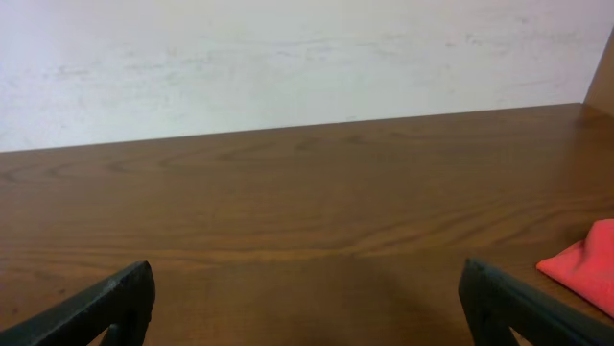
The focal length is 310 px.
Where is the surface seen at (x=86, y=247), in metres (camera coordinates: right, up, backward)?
(-0.256, -0.089, -0.363)

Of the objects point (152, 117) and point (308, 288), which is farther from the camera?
point (152, 117)

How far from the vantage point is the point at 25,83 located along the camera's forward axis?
0.564m

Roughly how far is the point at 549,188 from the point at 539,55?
310 mm

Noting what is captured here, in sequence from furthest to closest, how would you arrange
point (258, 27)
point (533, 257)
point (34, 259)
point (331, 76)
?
point (331, 76) > point (258, 27) > point (34, 259) > point (533, 257)

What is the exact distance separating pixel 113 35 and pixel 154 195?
11.79 inches

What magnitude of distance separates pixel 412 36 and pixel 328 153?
25.2 cm

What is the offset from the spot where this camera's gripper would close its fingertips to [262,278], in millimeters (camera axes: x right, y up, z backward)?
(-41, -69, -210)

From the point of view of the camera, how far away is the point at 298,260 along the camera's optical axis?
320 millimetres

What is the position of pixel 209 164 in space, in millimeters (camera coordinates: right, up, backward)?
(-155, 11, -510)

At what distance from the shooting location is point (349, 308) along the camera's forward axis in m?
0.269

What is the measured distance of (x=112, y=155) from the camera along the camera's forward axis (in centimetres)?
57.1

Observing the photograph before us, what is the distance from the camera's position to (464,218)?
0.351 meters

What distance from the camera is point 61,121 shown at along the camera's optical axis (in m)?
0.601

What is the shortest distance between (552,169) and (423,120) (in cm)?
22.3

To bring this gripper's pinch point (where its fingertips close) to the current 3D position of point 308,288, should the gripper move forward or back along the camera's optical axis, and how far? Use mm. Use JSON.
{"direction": "forward", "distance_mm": 194}

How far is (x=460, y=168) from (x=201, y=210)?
1.183 feet

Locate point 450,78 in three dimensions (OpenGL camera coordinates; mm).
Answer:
(270, 172, -572)

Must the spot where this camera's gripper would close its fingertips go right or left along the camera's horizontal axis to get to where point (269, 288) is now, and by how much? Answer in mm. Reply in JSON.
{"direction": "left", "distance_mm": 33}

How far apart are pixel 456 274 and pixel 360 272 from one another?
89 millimetres

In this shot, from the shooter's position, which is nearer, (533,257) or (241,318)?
(241,318)

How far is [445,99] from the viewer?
59.2cm

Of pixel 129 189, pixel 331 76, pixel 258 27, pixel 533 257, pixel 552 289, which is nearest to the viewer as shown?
pixel 552 289

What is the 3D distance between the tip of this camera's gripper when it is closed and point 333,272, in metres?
0.219

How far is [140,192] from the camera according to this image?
1.496ft

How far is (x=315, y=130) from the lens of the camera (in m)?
0.593

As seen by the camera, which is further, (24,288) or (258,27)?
(258,27)
